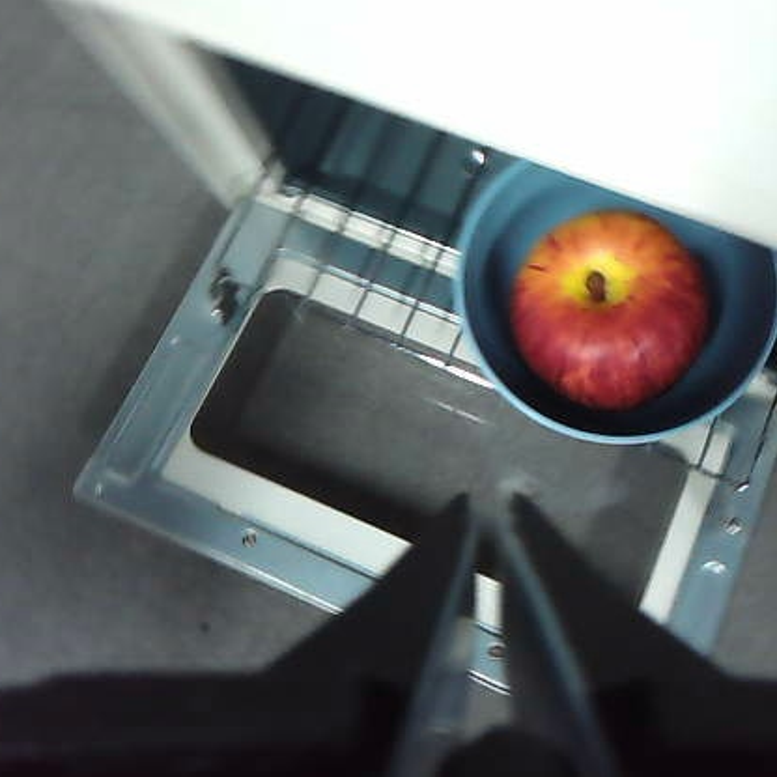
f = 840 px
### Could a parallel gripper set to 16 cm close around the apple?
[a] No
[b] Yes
[b]

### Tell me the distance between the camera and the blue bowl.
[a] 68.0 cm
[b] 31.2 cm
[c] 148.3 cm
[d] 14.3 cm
[b]

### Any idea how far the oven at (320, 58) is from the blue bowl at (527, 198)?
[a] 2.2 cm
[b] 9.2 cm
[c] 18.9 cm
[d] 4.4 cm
[b]

